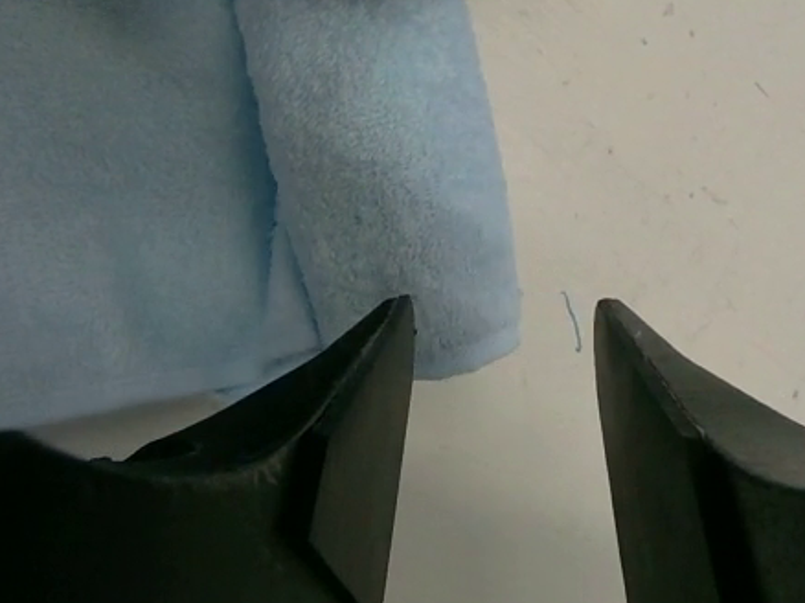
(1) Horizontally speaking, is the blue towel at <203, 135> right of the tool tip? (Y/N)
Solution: N
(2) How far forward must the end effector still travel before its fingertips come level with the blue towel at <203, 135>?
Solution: ~6 centimetres
